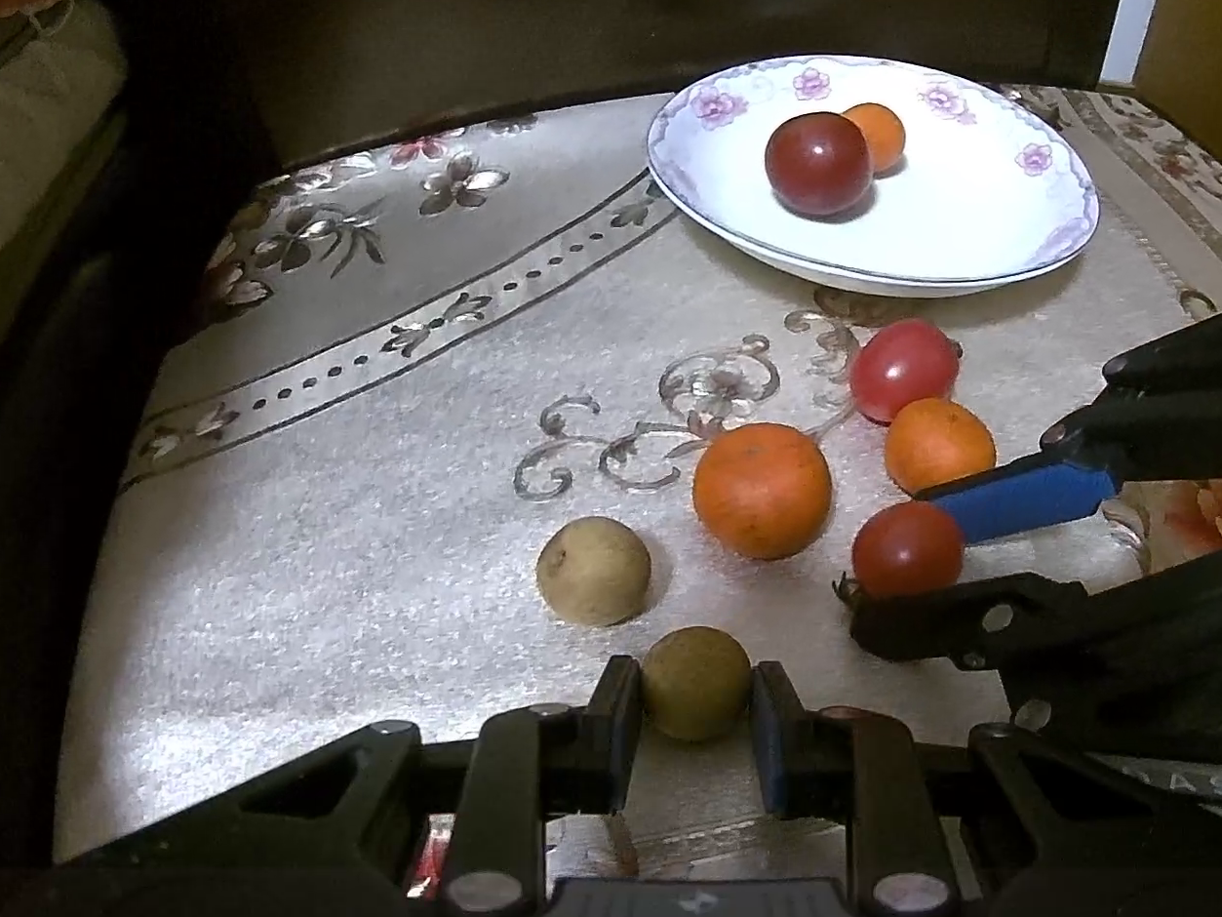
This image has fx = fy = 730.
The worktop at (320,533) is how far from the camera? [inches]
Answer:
I'd estimate 7.6 in.
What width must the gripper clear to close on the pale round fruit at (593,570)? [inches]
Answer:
Probably around 1.1 in.
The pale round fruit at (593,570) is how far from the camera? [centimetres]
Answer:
The camera is 16.2 cm from the pale round fruit at (593,570).
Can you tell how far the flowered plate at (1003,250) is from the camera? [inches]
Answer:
Approximately 9.9 in.
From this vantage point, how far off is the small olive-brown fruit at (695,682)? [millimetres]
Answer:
Maybe 147 mm.
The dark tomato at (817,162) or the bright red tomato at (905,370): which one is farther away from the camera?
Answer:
The dark tomato is farther.
